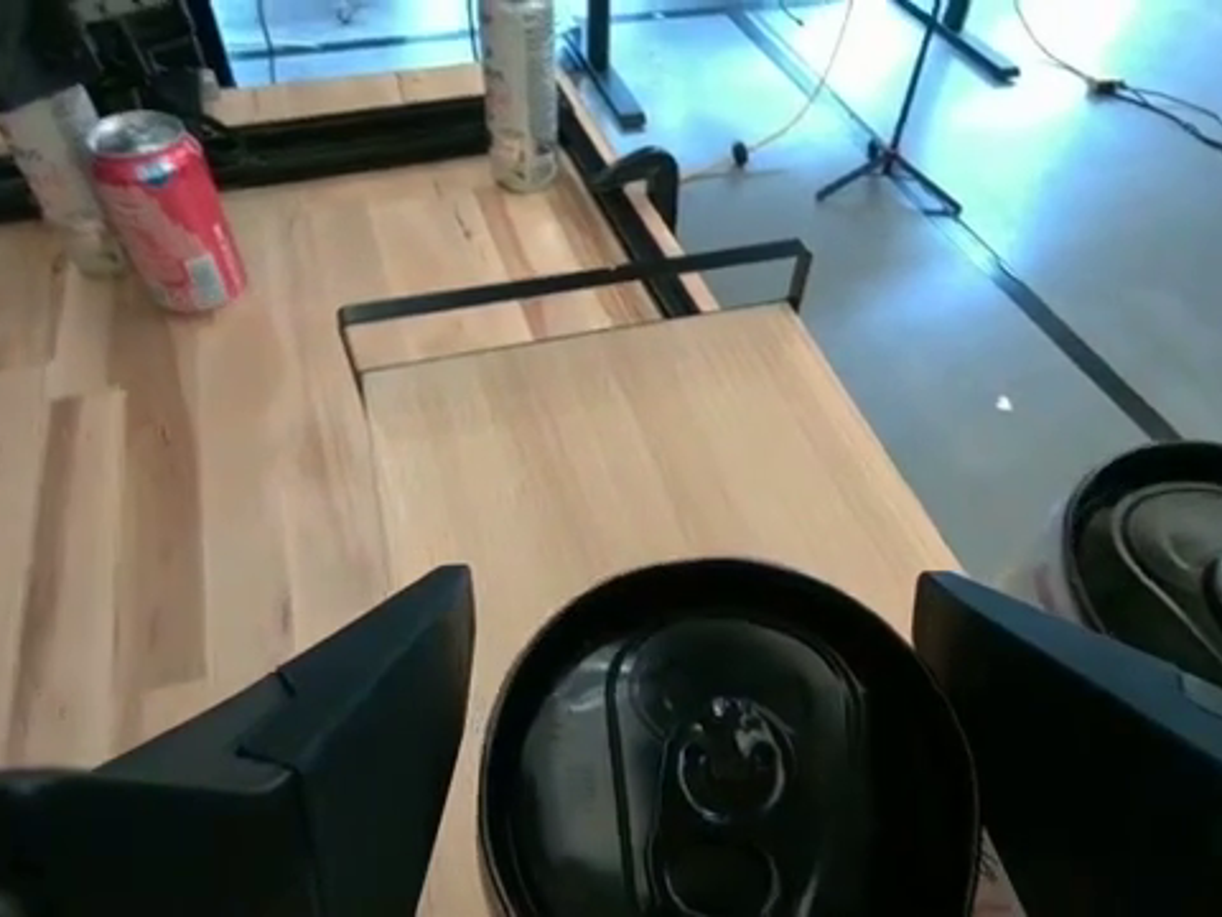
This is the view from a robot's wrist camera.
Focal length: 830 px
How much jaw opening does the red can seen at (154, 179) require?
About 2.6 inches

